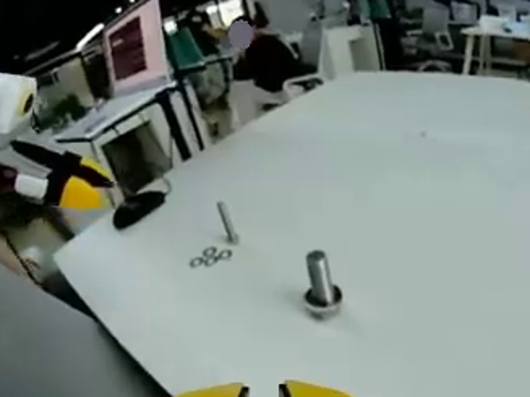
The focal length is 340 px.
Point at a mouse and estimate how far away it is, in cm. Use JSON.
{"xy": [146, 201], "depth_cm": 63.4}
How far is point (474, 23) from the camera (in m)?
3.400
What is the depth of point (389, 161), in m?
0.537
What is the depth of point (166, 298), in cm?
41.0
